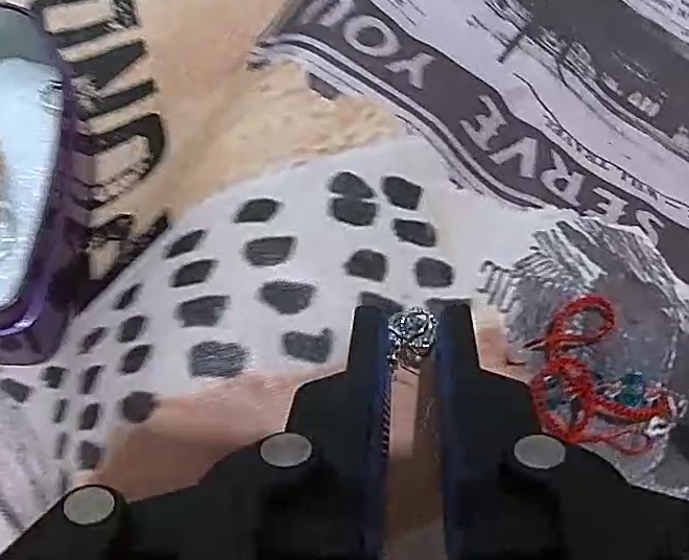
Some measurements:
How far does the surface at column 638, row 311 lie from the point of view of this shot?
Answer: around 5.7 inches
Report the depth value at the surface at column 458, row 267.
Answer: around 5.9 inches
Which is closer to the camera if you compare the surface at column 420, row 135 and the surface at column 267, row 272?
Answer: the surface at column 267, row 272
